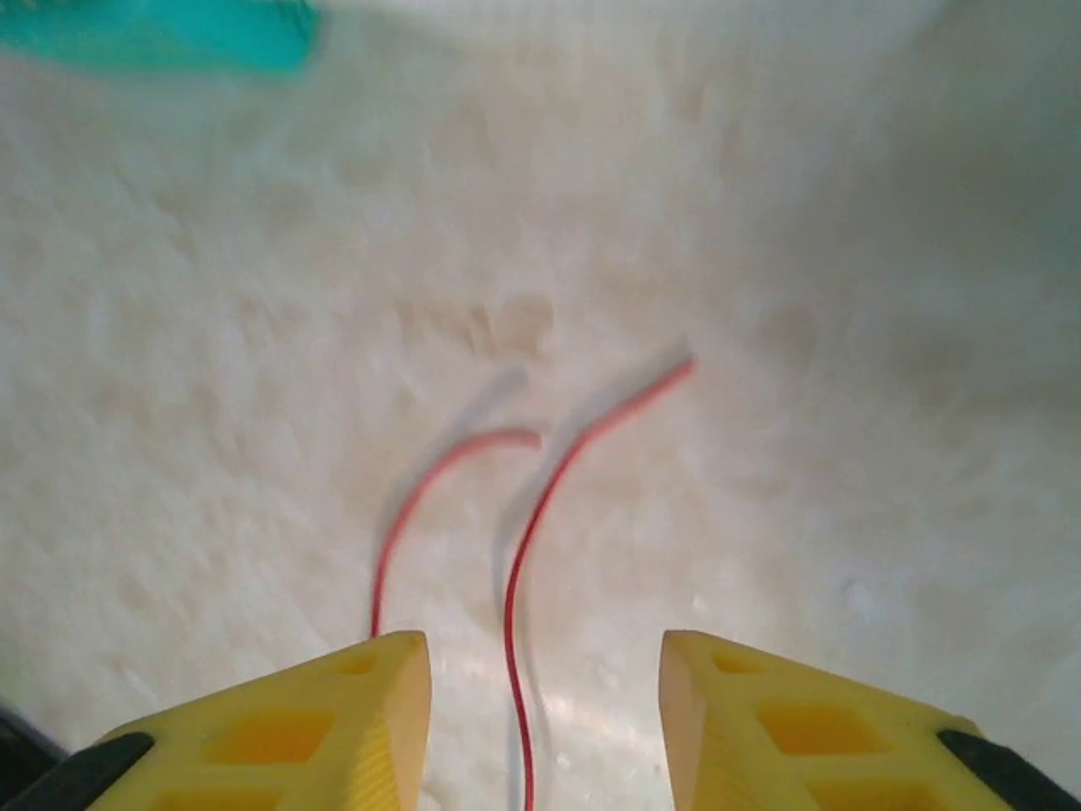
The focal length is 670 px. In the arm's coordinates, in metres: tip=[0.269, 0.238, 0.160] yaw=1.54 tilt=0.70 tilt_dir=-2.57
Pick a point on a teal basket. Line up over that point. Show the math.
Teal basket: pixel (95, 34)
Where the gripper would land: (727, 556)
Offset right in the picture: about -0.206 m
Offset up in the picture: about 0.192 m
Picture right, in the arm's axes = (cos(yaw), sin(yaw)) = (cos(1.54), sin(1.54)) = (0.031, 1.000)
Picture up, in the arm's axes = (-sin(yaw), cos(yaw)) = (-1.000, 0.031)
Move = offset right * picture right + offset up * picture up = -0.206 * (0.031, 1.000) + 0.192 * (-1.000, 0.031) = (-0.198, -0.200) m
New position = tip + move = (0.269, 0.238) + (-0.198, -0.200) = (0.071, 0.038) m
Length of the move = sqrt((-0.198)^2 + (-0.200)^2) = 0.281 m
Lined up to begin with (within 0.02 m)? 0.281 >= 0.02, so no
